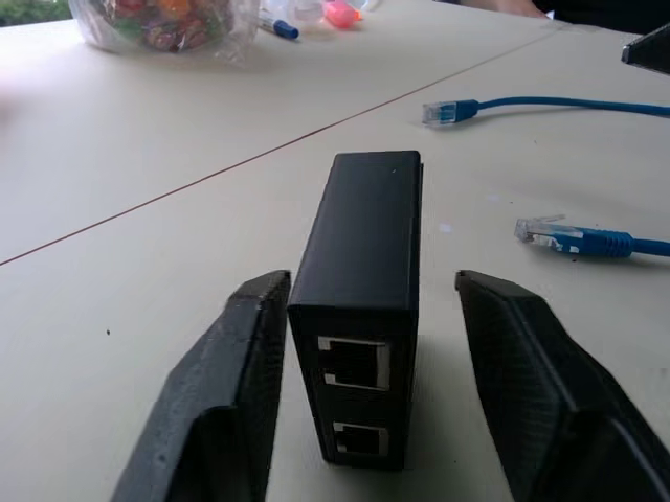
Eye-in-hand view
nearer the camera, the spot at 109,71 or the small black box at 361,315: The small black box at 361,315.
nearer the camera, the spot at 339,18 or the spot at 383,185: The spot at 383,185.
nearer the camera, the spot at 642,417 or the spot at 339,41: The spot at 642,417.
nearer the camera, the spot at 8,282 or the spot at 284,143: The spot at 8,282.
